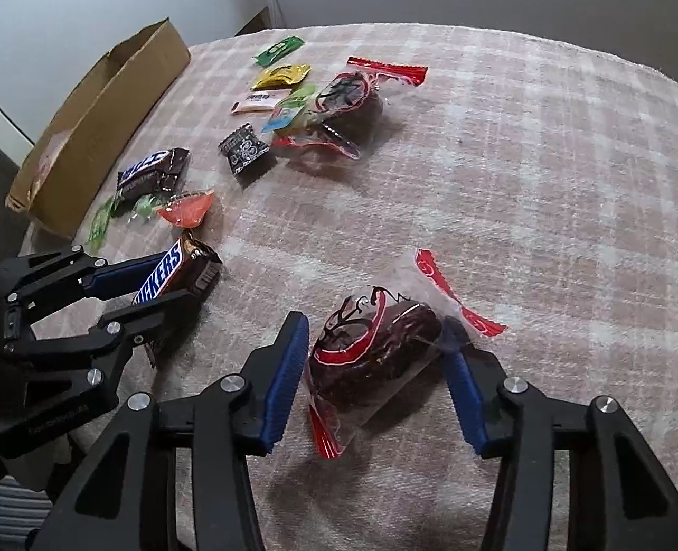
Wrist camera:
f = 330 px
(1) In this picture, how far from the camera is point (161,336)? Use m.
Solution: Somewhere near 0.137 meters.
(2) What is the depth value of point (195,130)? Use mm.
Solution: 228 millimeters, roughly.
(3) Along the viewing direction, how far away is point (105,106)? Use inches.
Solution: It's about 8.4 inches away.
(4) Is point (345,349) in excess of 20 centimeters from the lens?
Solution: no
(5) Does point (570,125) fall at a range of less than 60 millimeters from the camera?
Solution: no
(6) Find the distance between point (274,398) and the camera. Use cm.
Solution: The camera is 7.8 centimeters from point (274,398).
